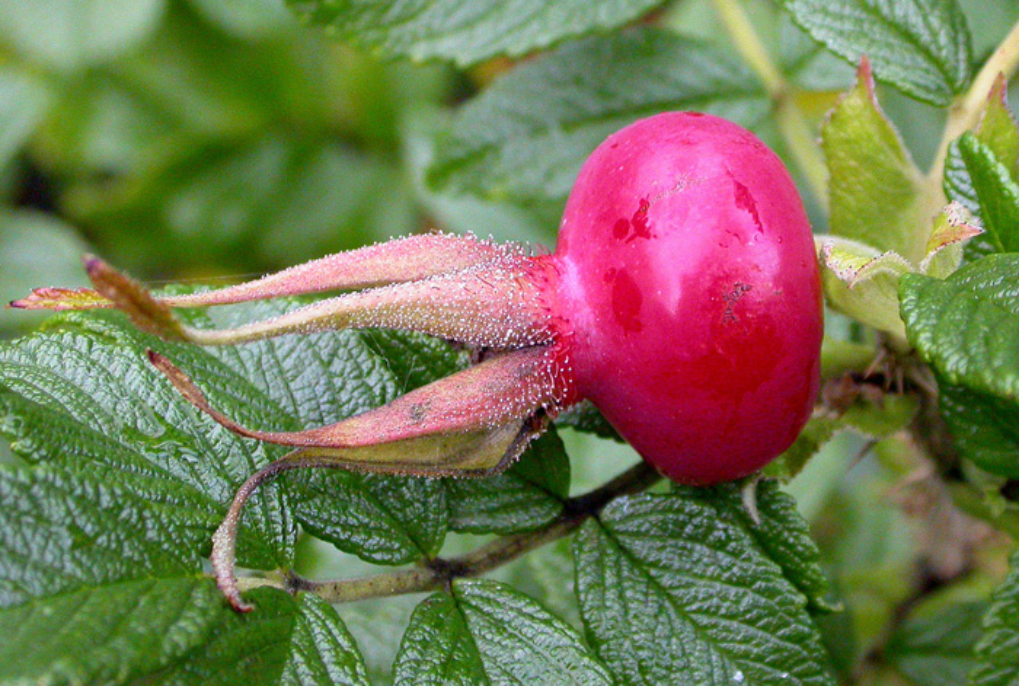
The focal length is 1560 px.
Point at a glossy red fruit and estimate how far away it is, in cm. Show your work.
Position in the image: (559, 322)
Edges: (18, 305), (815, 281)
Span in pixels = √((815 − 18)² + (305 − 281)²) = 797 px
Physical span ≈ 4.9 cm
Distance from the camera = focal length × physical span / span in pixels = 1560 × 4.9 / 797 = 9.6 cm
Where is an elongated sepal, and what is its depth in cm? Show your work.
Position in the image: (312, 273)
Edges: (10, 303), (517, 251)
Span in pixels = √((517 − 10)² + (303 − 251)²) = 510 px
Physical span ≈ 3.2 cm
Distance from the camera = focal length × physical span / span in pixels = 1560 × 3.2 / 510 = 9.8 cm
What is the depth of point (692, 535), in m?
0.11
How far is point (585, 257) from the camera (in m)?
0.10
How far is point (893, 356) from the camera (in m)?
0.11
